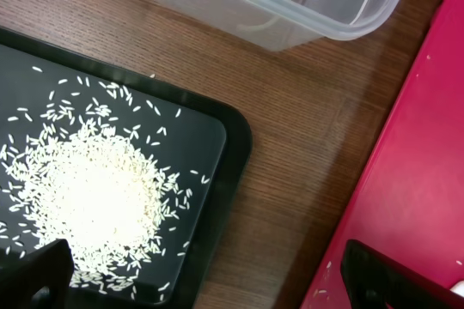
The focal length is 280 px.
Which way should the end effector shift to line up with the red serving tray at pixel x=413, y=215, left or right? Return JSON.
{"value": "right"}

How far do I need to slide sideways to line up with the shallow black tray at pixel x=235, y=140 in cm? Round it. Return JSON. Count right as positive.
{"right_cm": 2}

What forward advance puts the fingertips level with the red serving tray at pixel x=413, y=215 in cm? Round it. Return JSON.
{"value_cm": 12}

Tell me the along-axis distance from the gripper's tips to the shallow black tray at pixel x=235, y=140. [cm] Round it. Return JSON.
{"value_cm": 13}

